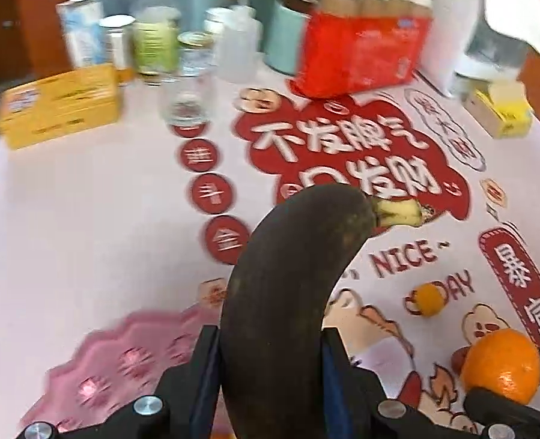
Determine the distance from pixel 121,290 to pixel 136,225. Give it in cm. Format: JSON
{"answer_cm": 8.1}
If I'm looking through this camera, how far away is pixel 309,306 (cm)? Format: JSON
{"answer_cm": 11.3}
Quick sanity check: pixel 87,412 more than 14 centimetres out from the camera? Format: JSON
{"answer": true}
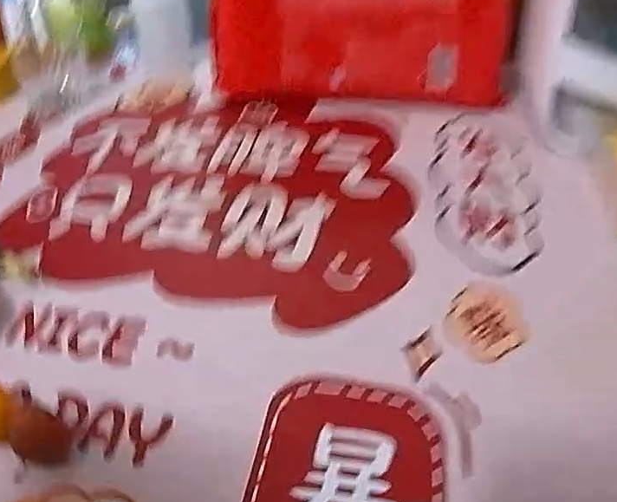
Determine the distance from pixel 350,402 to pixel 583,410. Give it in cm. Format: JSON
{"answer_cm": 13.8}
If I'm looking through this camera, how far away is pixel 14,380 (cm)? Format: JSON
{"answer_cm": 27.1}
Quick sanity check: pixel 302,484 more than 10 centimetres out from the camera? Format: JSON
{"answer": true}
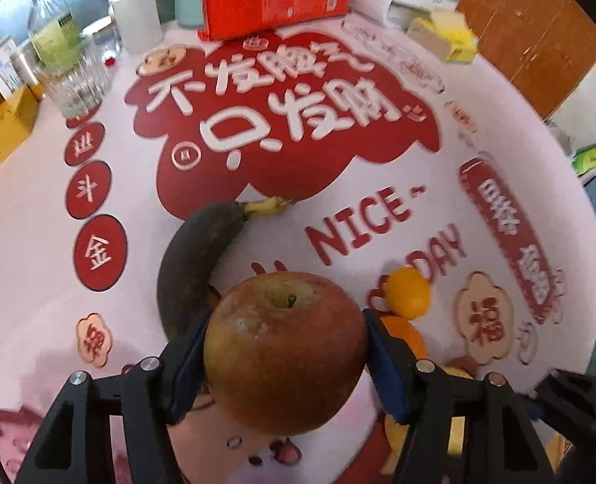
Determine the distance from pixel 306,404 to pixel 435,288. Give it in cm. Format: JSON
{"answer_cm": 15.5}
If I'm looking through this camera, how far away is pixel 309,261 (cm)? Format: JSON
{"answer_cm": 18.2}
Quick sanity check: pixel 435,288 more than 10 centimetres out from the camera? Format: JSON
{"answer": true}
